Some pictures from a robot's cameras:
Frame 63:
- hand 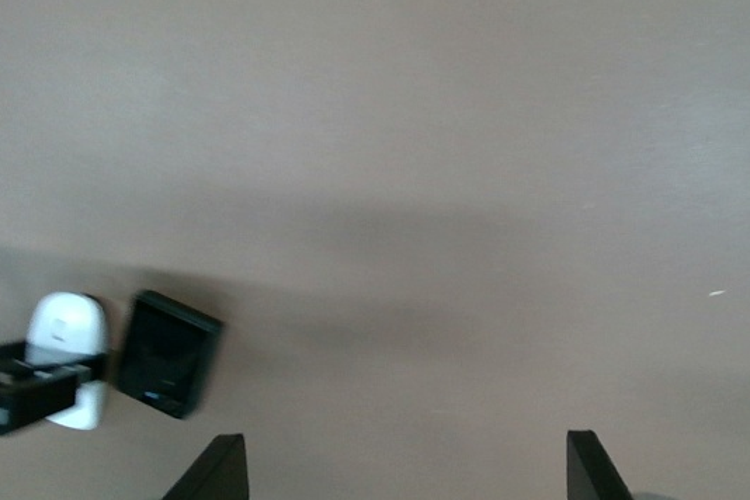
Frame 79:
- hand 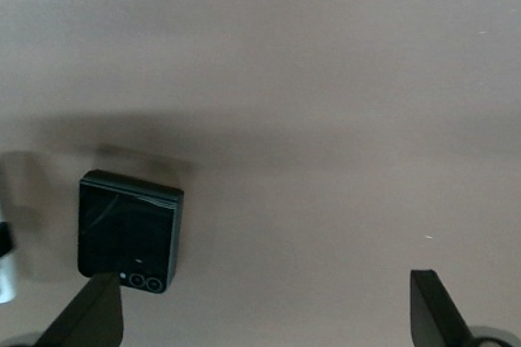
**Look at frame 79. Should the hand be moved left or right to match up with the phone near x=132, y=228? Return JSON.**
{"value": "left"}

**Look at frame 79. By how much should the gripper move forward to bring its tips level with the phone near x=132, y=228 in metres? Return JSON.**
{"value_m": 0.181}

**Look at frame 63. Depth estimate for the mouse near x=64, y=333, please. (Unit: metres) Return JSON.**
{"value_m": 0.423}

